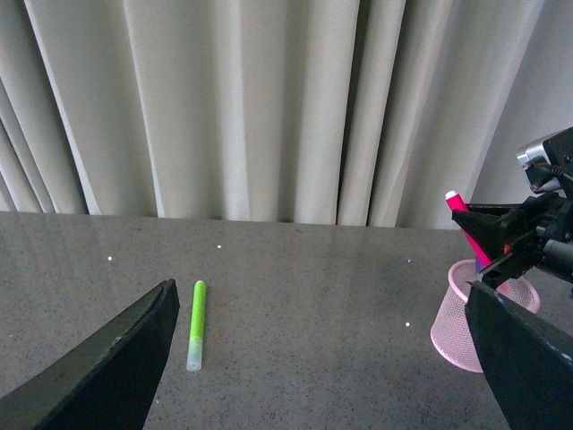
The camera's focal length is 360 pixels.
Distance of the spot at x=209, y=31 from the lens?
=> I'd estimate 520 millimeters.
Distance of the spot at x=336, y=346 from the lens?
=> I'd estimate 428 millimeters.
Distance of the spot at x=534, y=179 from the lens?
=> I'd estimate 298 millimeters.
Distance of the spot at x=175, y=141 from the lens?
=> I'd estimate 587 millimeters.
Distance of the spot at x=34, y=348 from the lens?
=> I'd estimate 407 millimeters.
Distance of the spot at x=297, y=227 from the lens?
=> I'd estimate 657 millimeters.
Let me know the depth of the spot at x=536, y=126.
=> Roughly 573 millimeters from the viewpoint.
